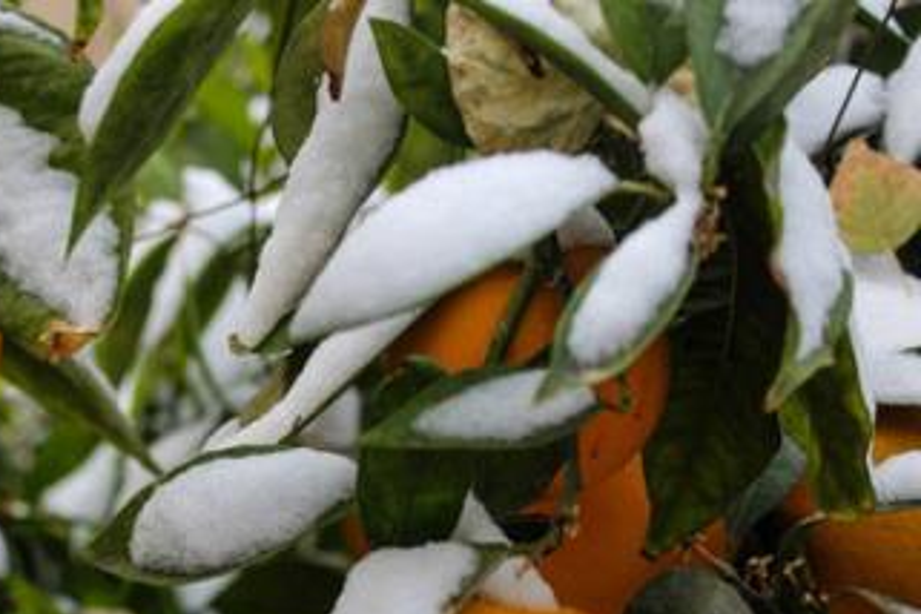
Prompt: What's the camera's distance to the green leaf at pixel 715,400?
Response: about 860mm

